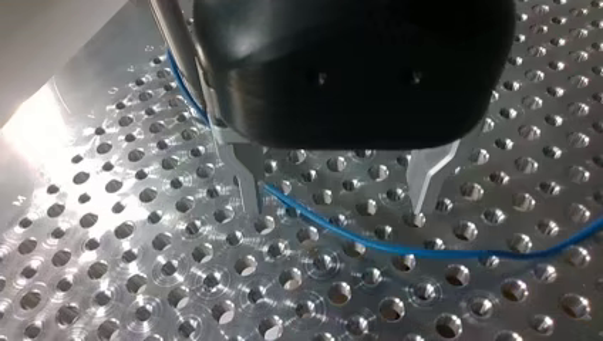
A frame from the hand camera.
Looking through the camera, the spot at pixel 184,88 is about 21.4 centimetres away.
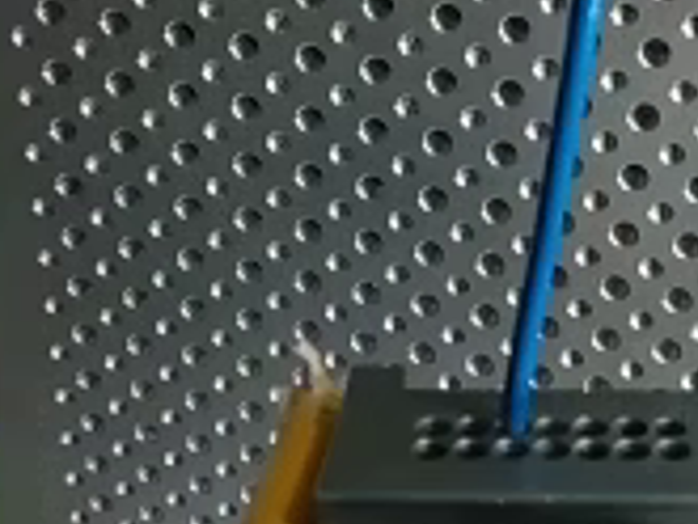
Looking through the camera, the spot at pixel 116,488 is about 50.5 centimetres away.
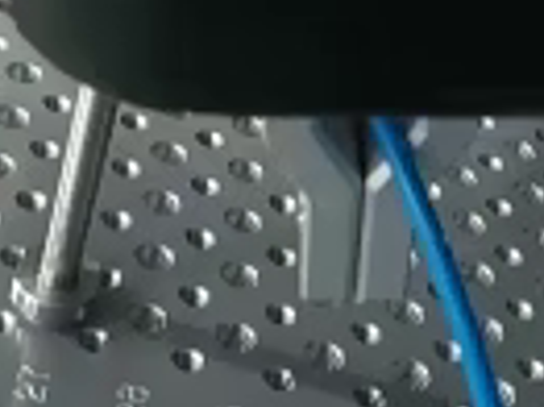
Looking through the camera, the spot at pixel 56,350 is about 25.5 centimetres away.
